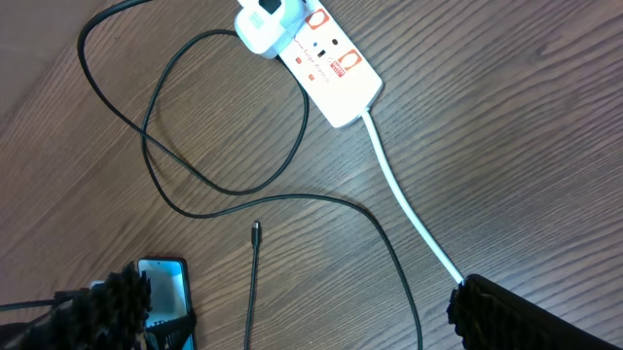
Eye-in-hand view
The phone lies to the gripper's left.
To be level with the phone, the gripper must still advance 25.3cm.
